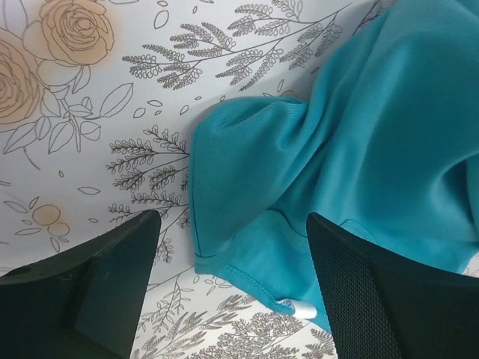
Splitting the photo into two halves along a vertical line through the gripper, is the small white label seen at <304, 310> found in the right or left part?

right

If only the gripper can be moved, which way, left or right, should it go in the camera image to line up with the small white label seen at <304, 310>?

right

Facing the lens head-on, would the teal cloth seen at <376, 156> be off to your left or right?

left

